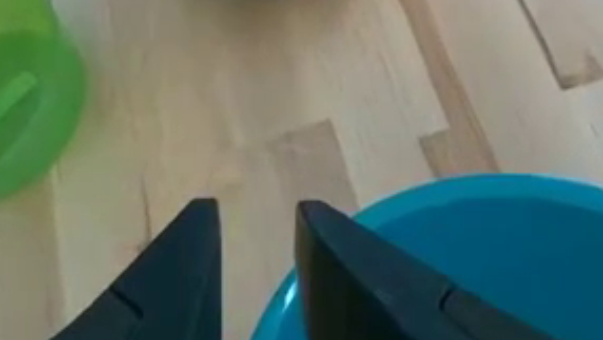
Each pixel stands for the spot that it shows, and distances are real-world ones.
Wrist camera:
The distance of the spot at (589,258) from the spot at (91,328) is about 180 mm.
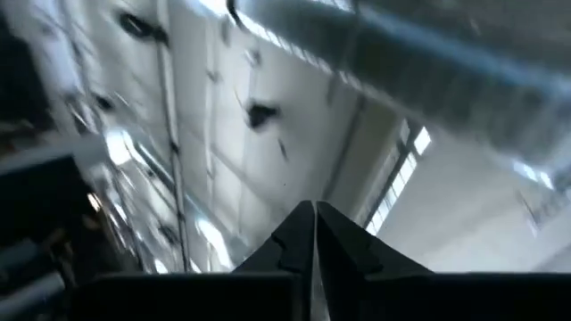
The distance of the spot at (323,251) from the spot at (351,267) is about 24 mm.
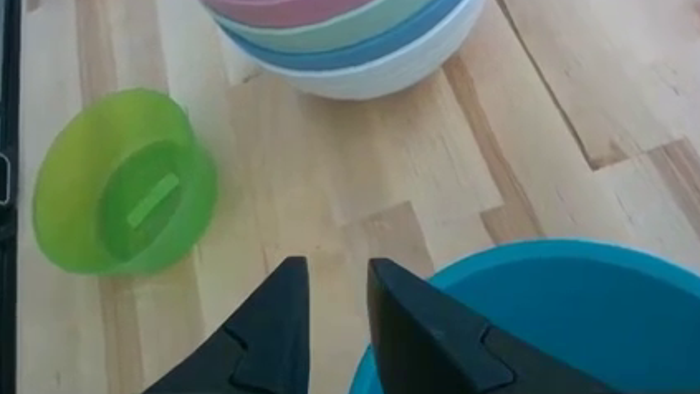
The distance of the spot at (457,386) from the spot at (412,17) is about 190 mm.
